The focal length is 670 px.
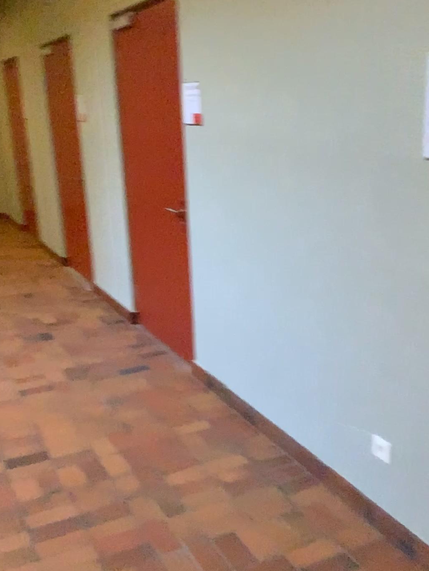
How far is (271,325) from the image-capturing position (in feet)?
10.3

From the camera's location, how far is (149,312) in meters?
4.45

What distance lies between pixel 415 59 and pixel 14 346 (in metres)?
3.47

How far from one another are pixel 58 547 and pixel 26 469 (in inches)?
24.8

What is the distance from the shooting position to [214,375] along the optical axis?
153 inches

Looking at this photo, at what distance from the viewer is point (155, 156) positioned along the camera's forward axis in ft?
13.2

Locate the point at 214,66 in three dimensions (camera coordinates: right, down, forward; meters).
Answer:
(0.00, -1.07, 3.28)

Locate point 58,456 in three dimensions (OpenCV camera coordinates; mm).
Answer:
(-738, 810, 3146)

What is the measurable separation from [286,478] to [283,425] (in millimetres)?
392

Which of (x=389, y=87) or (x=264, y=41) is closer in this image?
(x=389, y=87)

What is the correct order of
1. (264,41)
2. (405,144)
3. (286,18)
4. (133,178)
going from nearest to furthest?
(405,144)
(286,18)
(264,41)
(133,178)

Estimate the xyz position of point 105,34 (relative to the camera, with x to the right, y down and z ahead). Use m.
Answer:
(-0.74, -1.71, 4.60)

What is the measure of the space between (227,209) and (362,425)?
1.33 meters

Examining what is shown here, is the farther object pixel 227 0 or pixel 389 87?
pixel 227 0

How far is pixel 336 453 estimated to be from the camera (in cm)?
280

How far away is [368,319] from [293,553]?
901 mm

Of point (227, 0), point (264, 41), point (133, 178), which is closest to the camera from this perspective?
point (264, 41)

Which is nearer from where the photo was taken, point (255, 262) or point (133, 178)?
point (255, 262)

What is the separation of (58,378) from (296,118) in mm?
2247

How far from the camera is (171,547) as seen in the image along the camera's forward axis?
2.46m

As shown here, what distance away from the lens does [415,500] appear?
234 cm

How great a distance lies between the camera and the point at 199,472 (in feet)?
9.74

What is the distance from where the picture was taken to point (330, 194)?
254 cm
